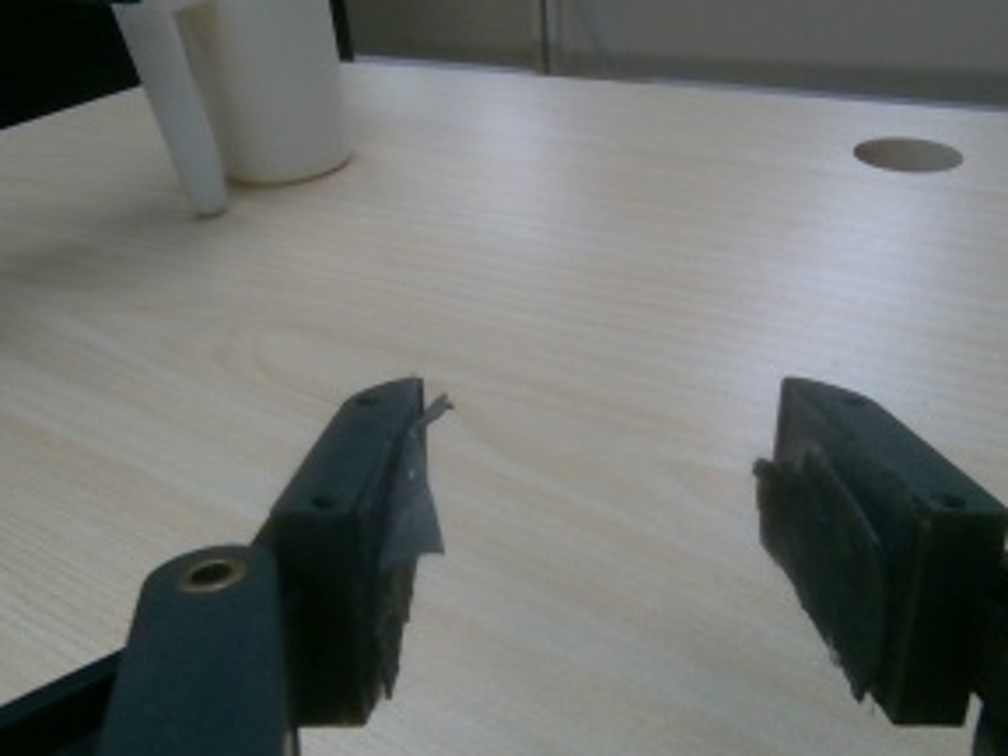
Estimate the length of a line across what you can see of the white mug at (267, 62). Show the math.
Physical size: about 9.1 cm
Edge pixels: (153, 106), (330, 39)
Size in pixels = sqrt((330 - 153)^2 + (106 - 39)^2) = 189 px
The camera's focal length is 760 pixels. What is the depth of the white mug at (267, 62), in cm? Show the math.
Depth = focal length * physical size / size in pixels = 760 * 9.1 / 189 = 36.6 cm
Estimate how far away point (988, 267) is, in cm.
27.9
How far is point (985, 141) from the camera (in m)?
0.382
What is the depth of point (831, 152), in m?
0.383
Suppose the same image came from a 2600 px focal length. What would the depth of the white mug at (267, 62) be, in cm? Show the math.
Depth = focal length * physical size / size in pixels = 2600 * 9.1 / 189 = 125.2 cm
